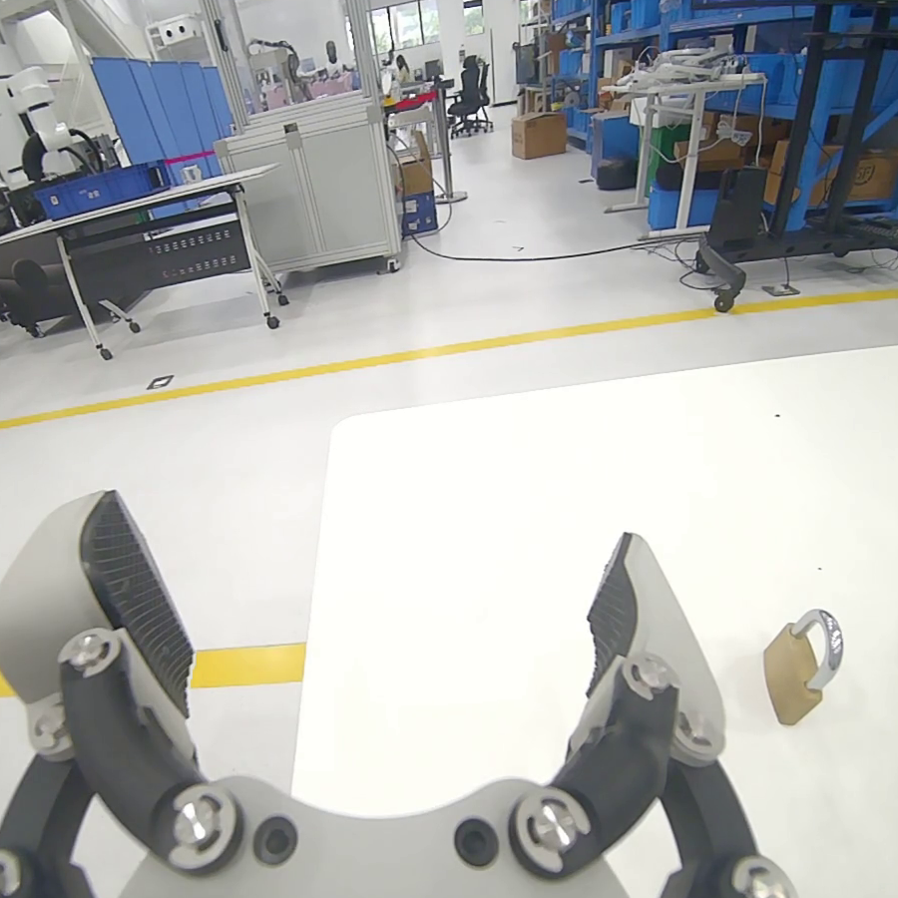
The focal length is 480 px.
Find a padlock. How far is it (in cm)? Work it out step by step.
Location: (798, 667)
Edges: (772, 641), (826, 685)
Apparent span = √((826 - 772)² + (685 - 641)²) = 70 px
Actual span ≈ 3.5 cm
Depth = focal length × actual span / apparent span = 480 × 3.5 / 70 = 24.0 cm
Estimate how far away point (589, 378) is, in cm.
182.3
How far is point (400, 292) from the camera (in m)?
2.777
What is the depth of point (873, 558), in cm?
30.2
